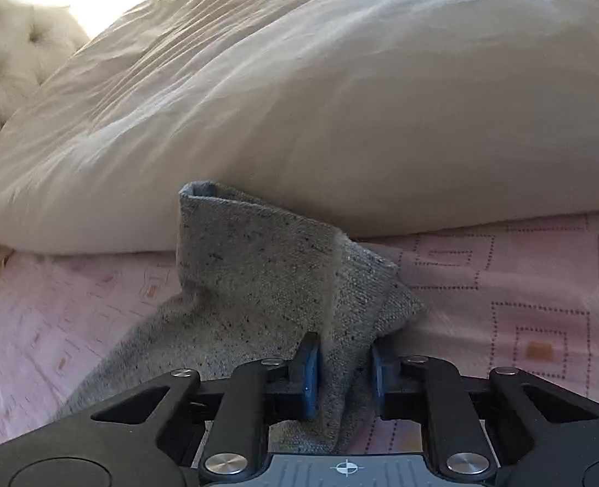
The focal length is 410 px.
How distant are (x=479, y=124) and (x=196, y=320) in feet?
0.466

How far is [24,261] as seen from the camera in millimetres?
504

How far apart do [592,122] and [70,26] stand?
4.355 ft

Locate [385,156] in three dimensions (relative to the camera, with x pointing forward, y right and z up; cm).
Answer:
(14.9, 3.2, 3.3)

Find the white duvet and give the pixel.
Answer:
(403,75)

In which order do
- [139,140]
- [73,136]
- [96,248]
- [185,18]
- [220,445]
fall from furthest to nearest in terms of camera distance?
[185,18] > [73,136] > [96,248] > [139,140] > [220,445]

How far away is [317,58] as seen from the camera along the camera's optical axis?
16.1 cm

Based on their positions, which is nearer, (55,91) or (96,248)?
(96,248)

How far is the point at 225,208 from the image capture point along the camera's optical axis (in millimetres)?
169

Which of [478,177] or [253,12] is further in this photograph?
[253,12]

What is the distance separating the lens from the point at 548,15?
0.108 meters

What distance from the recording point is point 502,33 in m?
0.117

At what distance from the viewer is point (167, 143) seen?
21.4cm

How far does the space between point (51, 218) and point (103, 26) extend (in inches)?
41.88

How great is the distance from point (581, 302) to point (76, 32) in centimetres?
134.4

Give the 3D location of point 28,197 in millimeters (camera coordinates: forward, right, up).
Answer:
(390, -311, 53)

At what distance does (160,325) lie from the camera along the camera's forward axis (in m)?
0.194

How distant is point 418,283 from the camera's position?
0.503 feet
